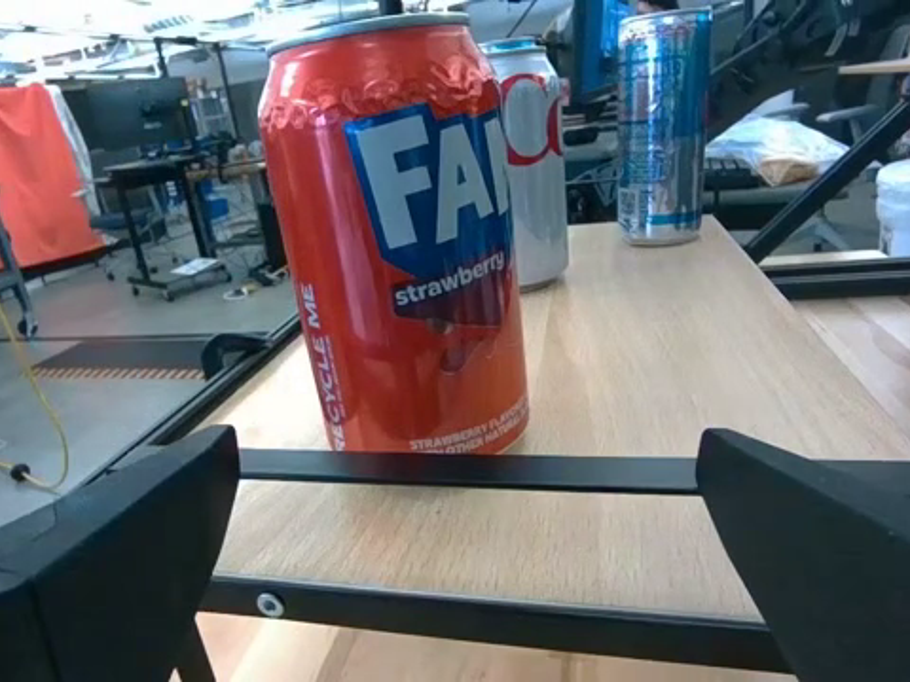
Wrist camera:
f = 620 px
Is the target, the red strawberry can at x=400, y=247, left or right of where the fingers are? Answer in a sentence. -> The red strawberry can at x=400, y=247 lies to the gripper's left.
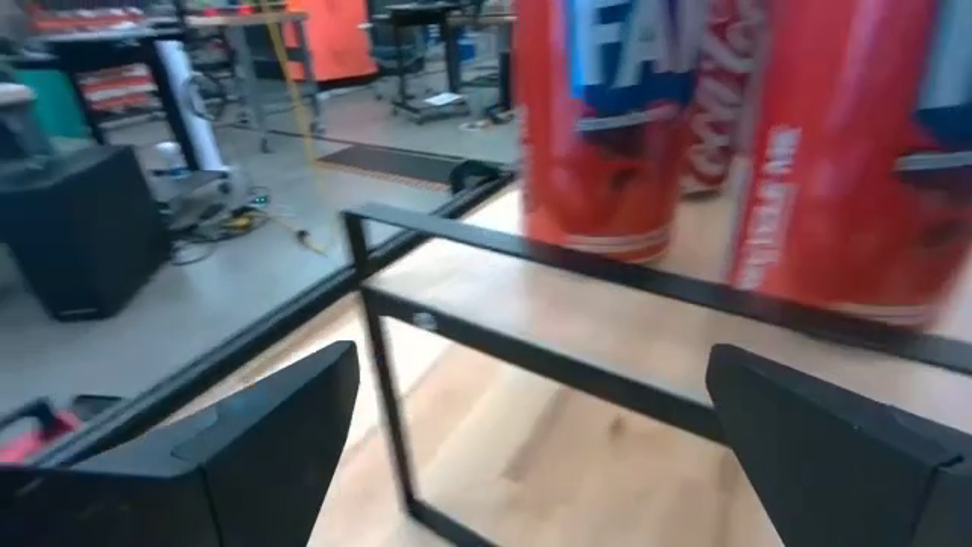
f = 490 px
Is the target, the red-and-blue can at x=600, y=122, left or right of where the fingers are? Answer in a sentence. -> The red-and-blue can at x=600, y=122 lies to the gripper's right.
